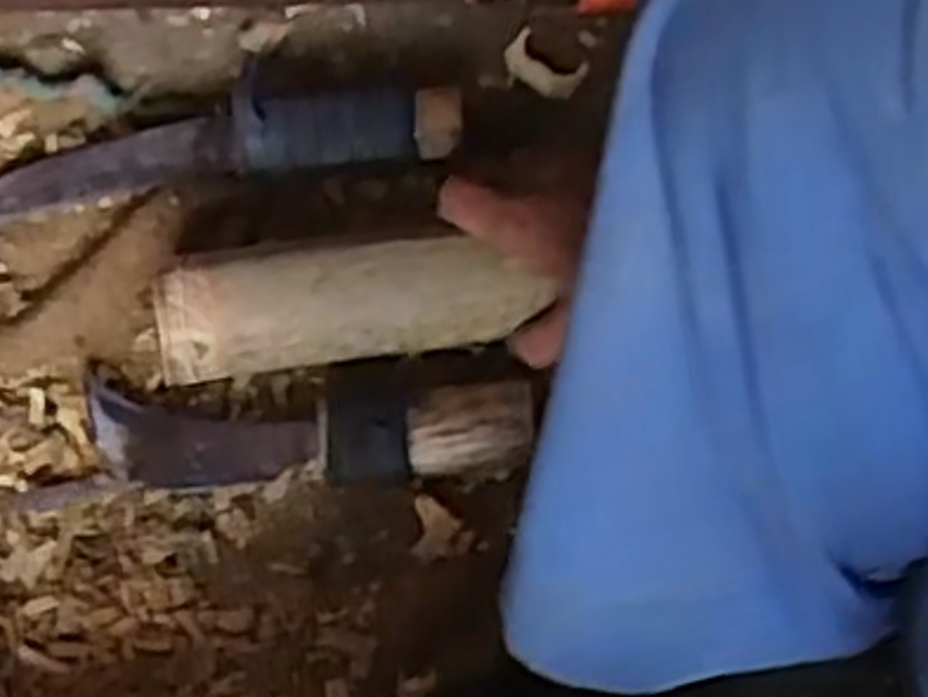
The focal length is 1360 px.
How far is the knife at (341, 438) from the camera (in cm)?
71.5
